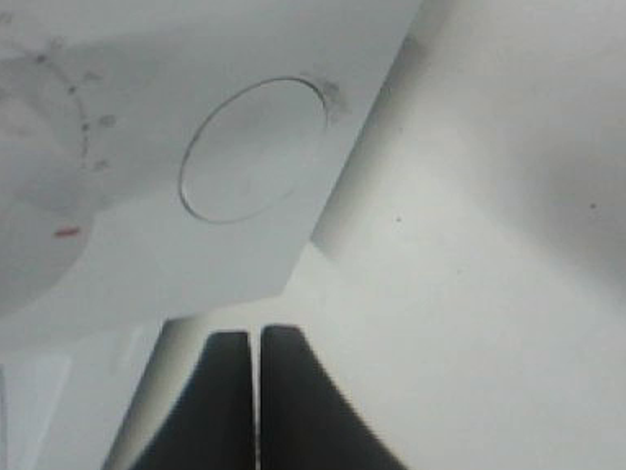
How far is pixel column 167, row 218 from me, looking through this camera? Answer in inches.

approx. 6.2 in

How far is pixel column 585, row 411 from me, looking through this camera? Answer in inches.

approx. 6.3 in

How far is pixel column 243, row 207 from me, looking through this camera? Answer in inches.

approx. 6.6 in

How far is pixel column 276, row 22 from me, looking through this camera? Answer in inches.

approx. 5.5 in

